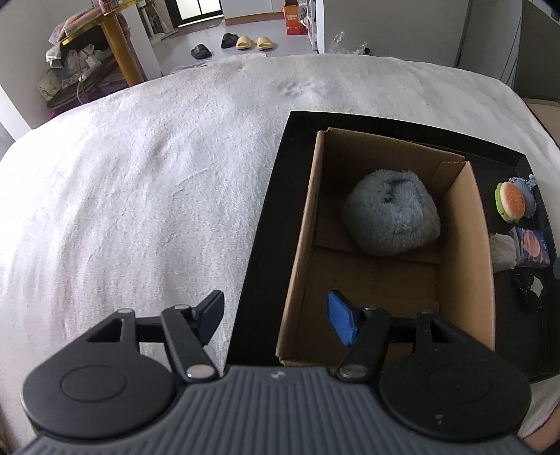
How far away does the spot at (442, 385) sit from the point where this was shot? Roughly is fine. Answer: 0.05 metres
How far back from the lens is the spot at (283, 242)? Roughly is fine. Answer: 0.26 metres
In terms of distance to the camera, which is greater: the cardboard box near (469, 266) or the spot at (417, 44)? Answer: the spot at (417, 44)
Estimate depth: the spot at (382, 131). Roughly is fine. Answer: 0.32 metres
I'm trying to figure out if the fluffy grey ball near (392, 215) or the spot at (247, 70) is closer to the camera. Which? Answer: the fluffy grey ball near (392, 215)
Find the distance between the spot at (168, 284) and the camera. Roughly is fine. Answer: 0.26 metres
